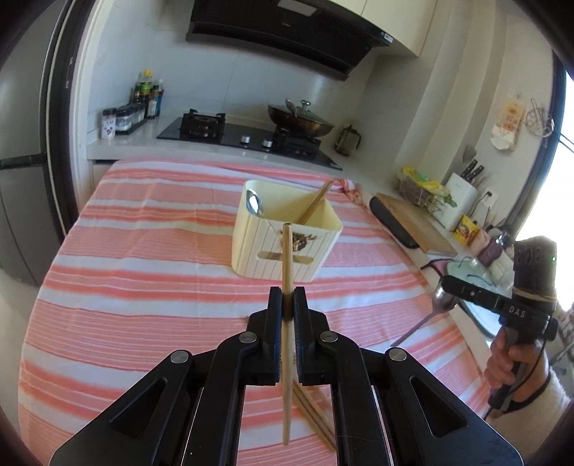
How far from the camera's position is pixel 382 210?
696mm

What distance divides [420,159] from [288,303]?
3.809 feet

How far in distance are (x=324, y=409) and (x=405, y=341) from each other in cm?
22.3

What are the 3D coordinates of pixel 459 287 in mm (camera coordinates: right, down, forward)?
(181, 52, 174)

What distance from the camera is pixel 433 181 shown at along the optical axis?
30.74 inches

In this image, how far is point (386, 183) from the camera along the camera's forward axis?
3.232ft

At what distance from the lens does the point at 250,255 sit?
1.112ft

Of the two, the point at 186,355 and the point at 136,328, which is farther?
the point at 136,328

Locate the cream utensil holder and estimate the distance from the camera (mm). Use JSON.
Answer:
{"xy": [263, 239], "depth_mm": 322}

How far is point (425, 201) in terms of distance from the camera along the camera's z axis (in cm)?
85.4

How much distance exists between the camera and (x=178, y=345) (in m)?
0.237

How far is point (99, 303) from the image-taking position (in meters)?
0.225

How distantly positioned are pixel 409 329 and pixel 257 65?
50.22 inches

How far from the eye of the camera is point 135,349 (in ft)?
0.675

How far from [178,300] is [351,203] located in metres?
0.648

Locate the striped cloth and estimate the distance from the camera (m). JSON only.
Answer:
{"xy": [151, 272], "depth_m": 0.304}

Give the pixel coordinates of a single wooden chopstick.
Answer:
(287, 272)

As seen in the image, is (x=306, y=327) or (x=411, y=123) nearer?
(x=306, y=327)

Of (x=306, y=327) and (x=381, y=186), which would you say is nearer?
(x=306, y=327)

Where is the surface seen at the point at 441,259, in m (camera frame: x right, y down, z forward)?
(0.450, 0.065, 0.522)
